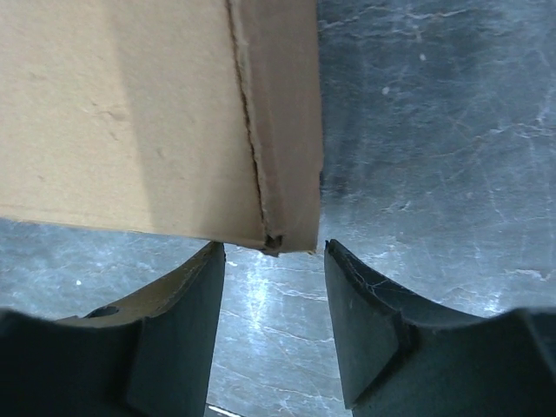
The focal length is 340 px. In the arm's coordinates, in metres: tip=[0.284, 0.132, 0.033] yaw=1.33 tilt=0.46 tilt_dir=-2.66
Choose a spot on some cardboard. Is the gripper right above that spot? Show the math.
Cardboard: pixel (165, 116)
Where the gripper would land: (289, 218)
Error right in the image ≈ -0.035 m
Error up in the image ≈ 0.058 m
Image right, in the arm's axes = (cos(yaw), sin(yaw)) = (cos(1.33), sin(1.33)) = (0.238, 0.971)
Image up, in the arm's axes = (-sin(yaw), cos(yaw)) = (-0.971, 0.238)
Move = error right * image right + error up * image up = -0.035 * (0.238, 0.971) + 0.058 * (-0.971, 0.238) = (-0.065, -0.020) m
Goal = tip + move = (0.284, 0.132) + (-0.065, -0.020) = (0.219, 0.112) m
Length of the move = sqrt((-0.065)^2 + (-0.020)^2) = 0.068 m
Lined up (within 0.02 m)? 0.068 >= 0.02, so no
